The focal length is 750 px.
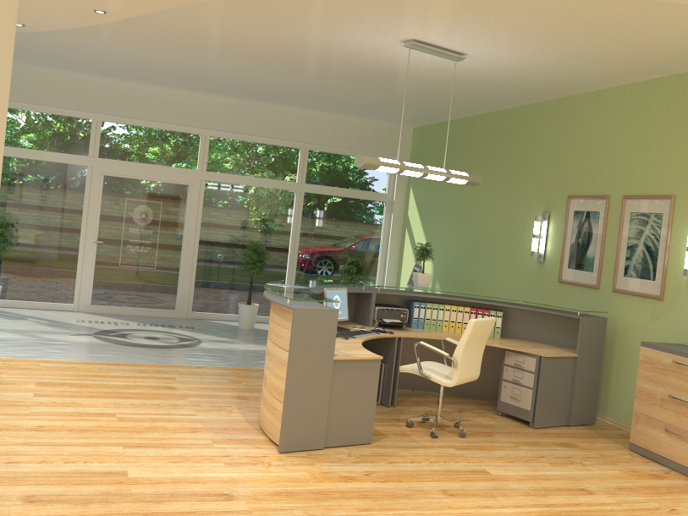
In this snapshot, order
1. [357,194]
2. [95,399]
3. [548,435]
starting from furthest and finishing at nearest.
1. [357,194]
2. [548,435]
3. [95,399]

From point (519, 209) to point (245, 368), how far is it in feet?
13.0

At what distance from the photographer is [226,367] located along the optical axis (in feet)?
27.5

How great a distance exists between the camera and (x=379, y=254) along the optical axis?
507 inches

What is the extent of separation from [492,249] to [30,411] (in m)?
6.27

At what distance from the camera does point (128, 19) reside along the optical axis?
723 centimetres

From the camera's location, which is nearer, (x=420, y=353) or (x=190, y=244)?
(x=420, y=353)

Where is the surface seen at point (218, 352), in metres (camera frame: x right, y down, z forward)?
(-1.54, 1.16, 9.24)

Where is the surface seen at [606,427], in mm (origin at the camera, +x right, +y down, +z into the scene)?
(2597, 1679, 7556)

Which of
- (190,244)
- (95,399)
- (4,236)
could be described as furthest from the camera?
(190,244)

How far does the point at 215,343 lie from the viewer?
9.80 m

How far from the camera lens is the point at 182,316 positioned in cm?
1179

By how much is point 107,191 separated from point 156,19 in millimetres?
4697

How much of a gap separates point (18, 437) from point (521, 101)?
6.94 m

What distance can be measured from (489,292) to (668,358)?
147 inches

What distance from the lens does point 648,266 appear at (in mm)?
7389

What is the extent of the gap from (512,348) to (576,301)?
1.45 m

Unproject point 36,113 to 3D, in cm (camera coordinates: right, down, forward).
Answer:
(-451, -212, 1085)

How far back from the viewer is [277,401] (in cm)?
572

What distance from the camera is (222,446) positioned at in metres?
5.54

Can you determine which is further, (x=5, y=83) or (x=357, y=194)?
(x=357, y=194)

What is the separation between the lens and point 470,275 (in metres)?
10.6

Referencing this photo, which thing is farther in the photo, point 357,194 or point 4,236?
point 357,194
